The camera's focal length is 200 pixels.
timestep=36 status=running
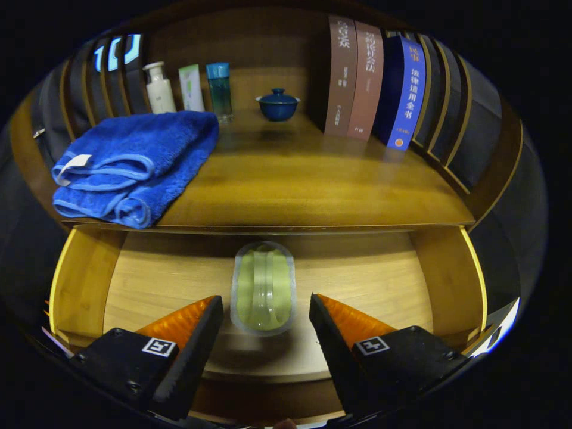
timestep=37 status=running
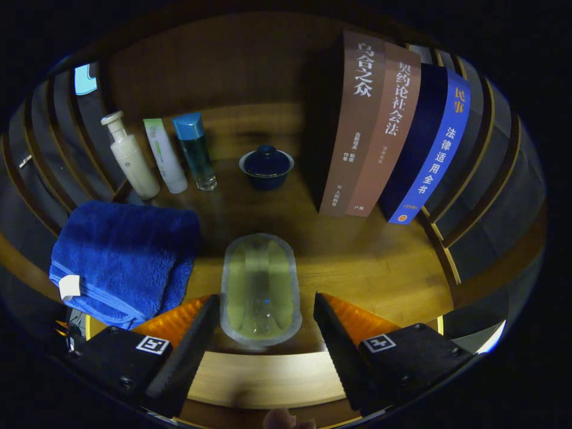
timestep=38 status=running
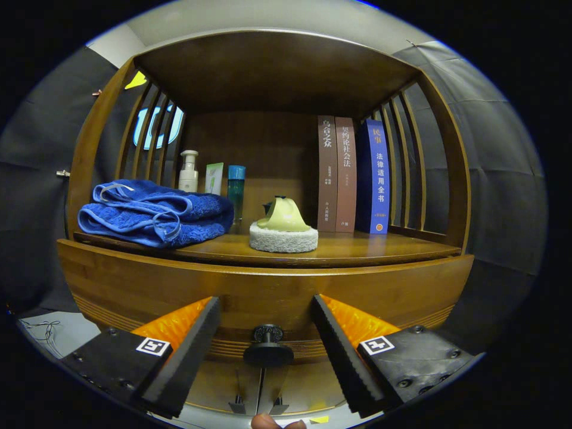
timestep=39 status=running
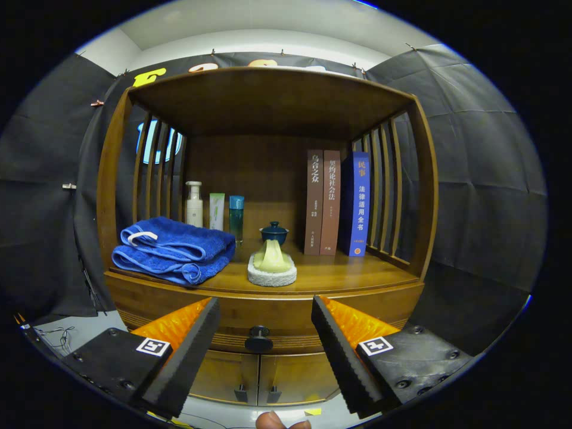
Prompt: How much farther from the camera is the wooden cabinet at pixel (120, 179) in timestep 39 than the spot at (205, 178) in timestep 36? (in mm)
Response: 587 mm.

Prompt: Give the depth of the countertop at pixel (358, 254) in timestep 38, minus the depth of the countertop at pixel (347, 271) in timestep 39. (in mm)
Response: -140 mm.

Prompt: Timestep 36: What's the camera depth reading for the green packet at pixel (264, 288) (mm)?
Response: 210 mm.

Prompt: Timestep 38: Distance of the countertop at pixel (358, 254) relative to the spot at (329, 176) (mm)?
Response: 215 mm.

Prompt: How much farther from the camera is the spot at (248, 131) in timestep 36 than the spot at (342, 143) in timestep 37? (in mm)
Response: 97 mm.

